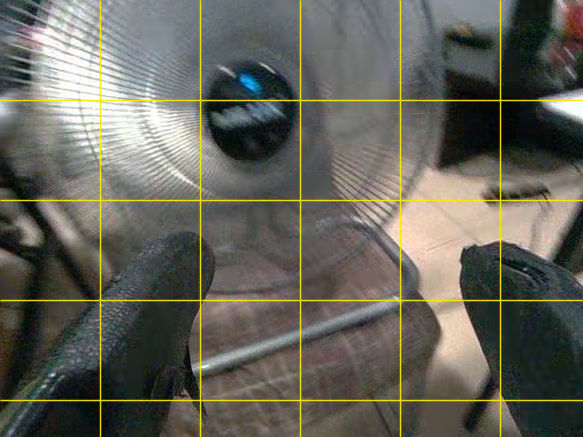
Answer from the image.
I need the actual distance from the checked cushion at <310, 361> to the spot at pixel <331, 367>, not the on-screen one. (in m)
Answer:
0.029 m
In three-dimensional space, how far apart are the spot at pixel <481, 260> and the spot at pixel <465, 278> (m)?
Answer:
0.010 m
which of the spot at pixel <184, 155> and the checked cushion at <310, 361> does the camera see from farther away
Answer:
the checked cushion at <310, 361>
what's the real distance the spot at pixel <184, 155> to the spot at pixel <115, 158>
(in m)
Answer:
0.056 m
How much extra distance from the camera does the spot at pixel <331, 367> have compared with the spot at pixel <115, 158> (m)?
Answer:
0.183 m
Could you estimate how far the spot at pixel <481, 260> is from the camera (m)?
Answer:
0.087 m
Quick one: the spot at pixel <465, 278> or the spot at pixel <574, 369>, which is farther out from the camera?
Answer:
the spot at pixel <465, 278>
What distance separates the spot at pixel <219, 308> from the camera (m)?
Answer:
0.572 m
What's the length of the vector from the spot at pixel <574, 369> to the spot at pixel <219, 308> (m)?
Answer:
0.540 m
